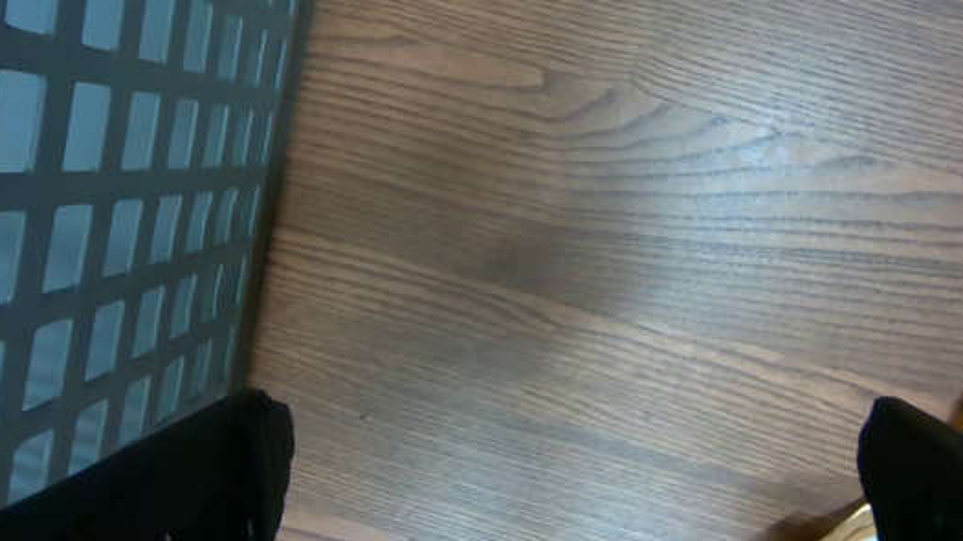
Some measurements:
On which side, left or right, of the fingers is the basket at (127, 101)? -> left
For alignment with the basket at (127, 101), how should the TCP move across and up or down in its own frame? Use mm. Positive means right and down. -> [-142, -21]
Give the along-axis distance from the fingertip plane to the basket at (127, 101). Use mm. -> 117
